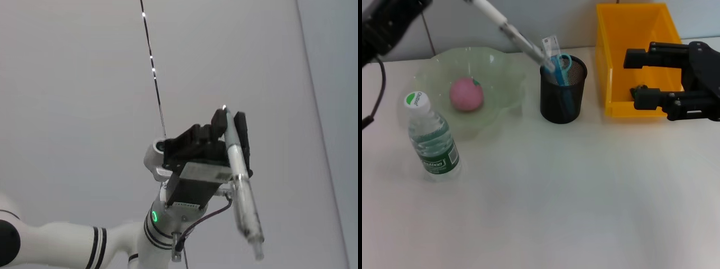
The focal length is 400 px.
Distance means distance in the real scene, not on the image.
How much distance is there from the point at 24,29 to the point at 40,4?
0.068 meters

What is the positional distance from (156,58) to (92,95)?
0.547ft

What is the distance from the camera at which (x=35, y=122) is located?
2.803ft

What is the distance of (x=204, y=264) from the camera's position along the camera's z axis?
0.901 metres

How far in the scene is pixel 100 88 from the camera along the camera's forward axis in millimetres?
885

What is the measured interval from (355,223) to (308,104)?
27.5 centimetres

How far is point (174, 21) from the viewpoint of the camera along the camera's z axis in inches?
35.83

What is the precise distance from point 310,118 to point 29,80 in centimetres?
62.8

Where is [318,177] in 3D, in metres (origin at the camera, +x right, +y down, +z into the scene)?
(0.316, 0.099, 0.919)

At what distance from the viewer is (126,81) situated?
2.934 ft

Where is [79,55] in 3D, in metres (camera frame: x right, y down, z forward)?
(-0.218, -0.174, 0.882)

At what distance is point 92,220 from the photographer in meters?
0.863

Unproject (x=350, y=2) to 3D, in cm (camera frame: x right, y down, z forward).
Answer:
(32.4, -25.0, 76.1)

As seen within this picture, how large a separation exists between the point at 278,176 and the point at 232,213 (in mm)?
135

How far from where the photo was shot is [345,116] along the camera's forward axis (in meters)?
0.827

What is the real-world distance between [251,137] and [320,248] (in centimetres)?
29.4

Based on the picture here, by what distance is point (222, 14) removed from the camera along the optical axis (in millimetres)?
919

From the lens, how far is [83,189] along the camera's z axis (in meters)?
0.865
